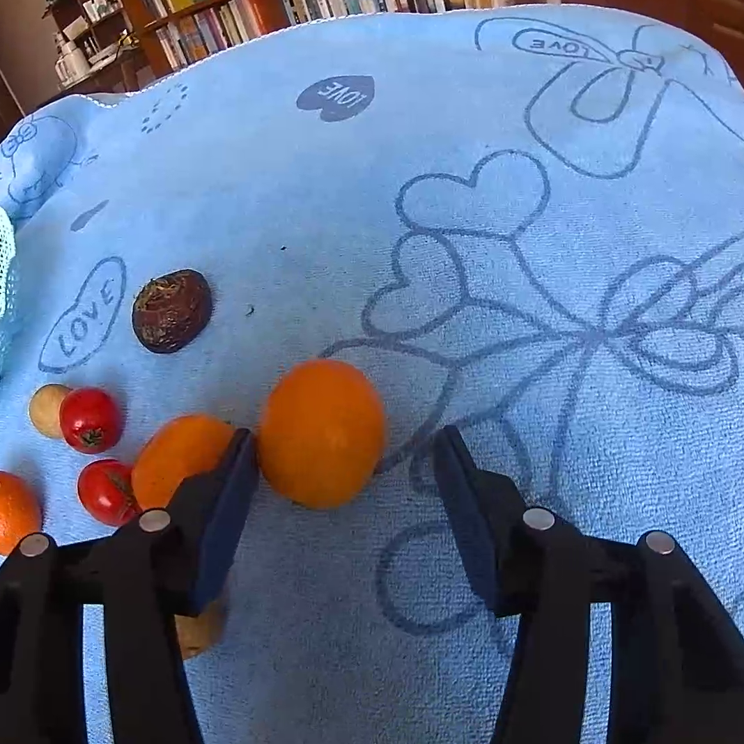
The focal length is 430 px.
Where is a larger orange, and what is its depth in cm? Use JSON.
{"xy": [321, 435], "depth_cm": 11.2}
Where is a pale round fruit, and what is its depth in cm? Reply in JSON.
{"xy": [46, 400], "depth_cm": 15.8}
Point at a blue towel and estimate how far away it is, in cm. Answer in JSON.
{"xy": [545, 221], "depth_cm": 17.0}
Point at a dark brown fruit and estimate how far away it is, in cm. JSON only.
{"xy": [170, 306], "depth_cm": 17.5}
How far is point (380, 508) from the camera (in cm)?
12.2
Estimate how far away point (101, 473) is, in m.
0.127
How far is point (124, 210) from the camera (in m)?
0.273
